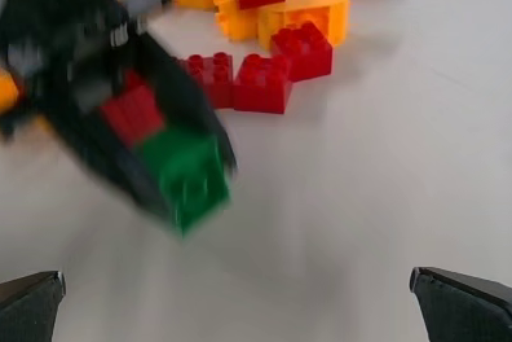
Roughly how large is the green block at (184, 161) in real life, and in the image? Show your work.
Physical size ≈ 4.0 cm
Endpoints: (167, 127), (210, 213)
Size in the image = √((210 − 167)² + (213 − 127)²) = 96 px
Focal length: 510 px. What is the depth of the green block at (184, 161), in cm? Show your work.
Depth = focal length × physical size ÷ size in the image = 510 × 4.0 ÷ 96 = 21.2 cm
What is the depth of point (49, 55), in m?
0.194
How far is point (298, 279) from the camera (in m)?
0.224
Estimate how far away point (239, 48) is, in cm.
35.7
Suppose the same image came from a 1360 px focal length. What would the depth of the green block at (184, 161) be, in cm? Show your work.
Depth = focal length × physical size ÷ size in the image = 1360 × 4.0 ÷ 96 = 56.7 cm
